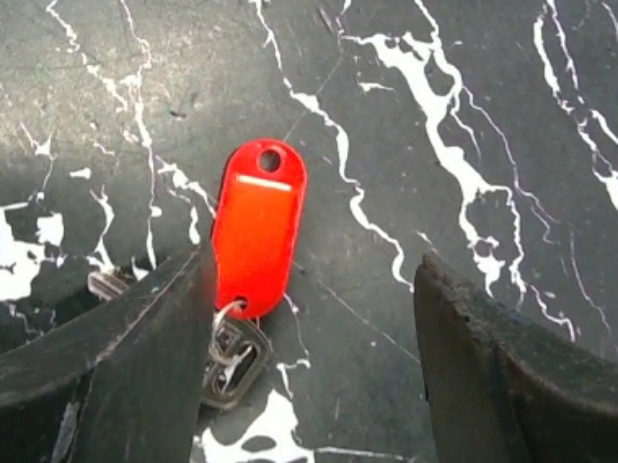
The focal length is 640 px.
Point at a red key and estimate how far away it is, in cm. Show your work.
Pixel: (263, 180)
Edges: (238, 316), (273, 140)
Span in pixels = sqrt((273 - 238)^2 + (316 - 140)^2) = 179 px
True span ≈ 4.8 cm
Depth = focal length * true span / span in pixels = 640 * 4.8 / 179 = 17.2 cm
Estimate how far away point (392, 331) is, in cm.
19.7
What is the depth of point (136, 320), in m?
0.098
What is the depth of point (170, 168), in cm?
16.9
